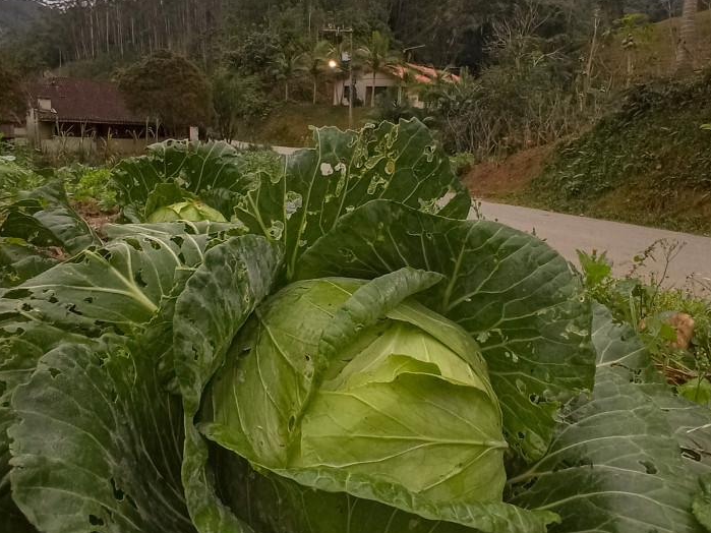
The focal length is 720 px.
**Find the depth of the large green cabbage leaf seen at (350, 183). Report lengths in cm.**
About 74.9 cm

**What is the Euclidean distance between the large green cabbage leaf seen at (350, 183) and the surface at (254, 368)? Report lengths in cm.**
About 21.4 cm

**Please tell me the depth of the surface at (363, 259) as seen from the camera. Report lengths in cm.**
About 74.3 cm

